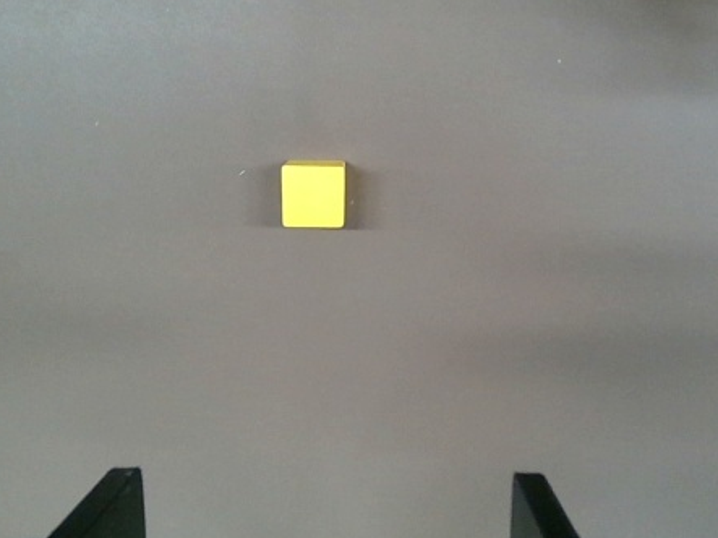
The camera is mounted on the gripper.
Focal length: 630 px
wrist-cam TCP alignment to the yellow block at x=311, y=183 (centimetres):
left by 4 and up by 8
end effector approach offset of the yellow block at x=311, y=183 (centimetres):
35
